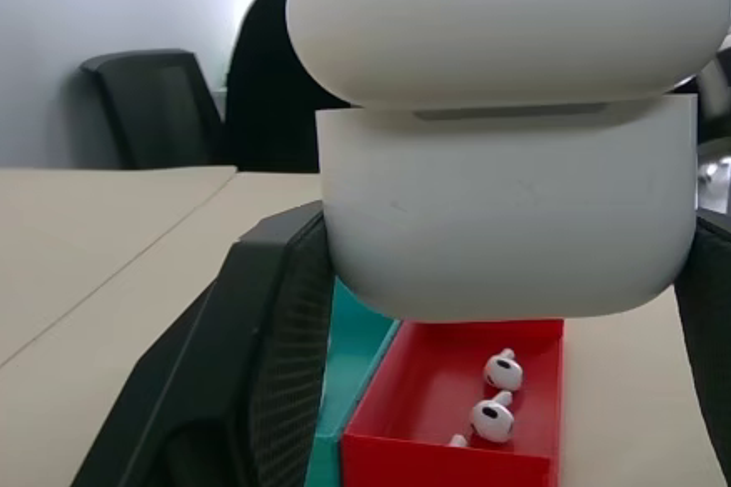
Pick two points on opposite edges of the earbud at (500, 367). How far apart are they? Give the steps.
Real size ≈ 2.0 cm
Edges: (494, 355), (512, 391)
Size in pixels = √((512 - 494)² + (391 - 355)²) = 40 px
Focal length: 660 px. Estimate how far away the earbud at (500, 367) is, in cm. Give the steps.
Depth = focal length × real size / size in pixels = 660 × 2.0 / 40 = 33.0 cm
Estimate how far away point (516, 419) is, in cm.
32.6
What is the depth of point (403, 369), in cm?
34.8
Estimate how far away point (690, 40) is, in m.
0.075
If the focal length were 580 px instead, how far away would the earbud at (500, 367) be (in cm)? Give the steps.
Depth = focal length × real size / size in pixels = 580 × 2.0 / 40 = 29.0 cm
